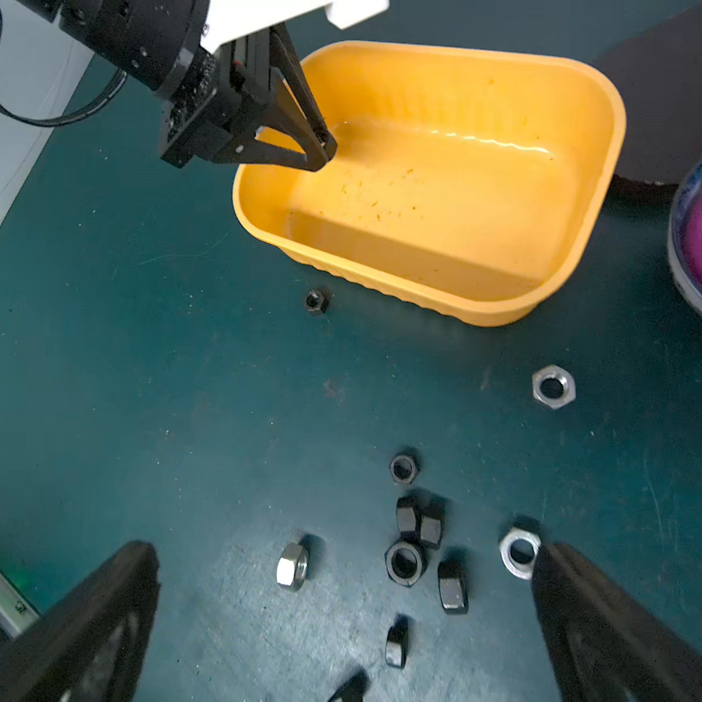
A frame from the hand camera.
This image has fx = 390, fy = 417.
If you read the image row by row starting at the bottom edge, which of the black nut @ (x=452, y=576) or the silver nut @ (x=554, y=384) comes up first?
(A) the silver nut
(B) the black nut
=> B
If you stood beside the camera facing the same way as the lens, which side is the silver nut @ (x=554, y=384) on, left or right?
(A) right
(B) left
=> A
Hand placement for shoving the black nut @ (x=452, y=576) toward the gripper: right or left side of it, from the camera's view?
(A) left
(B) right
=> B
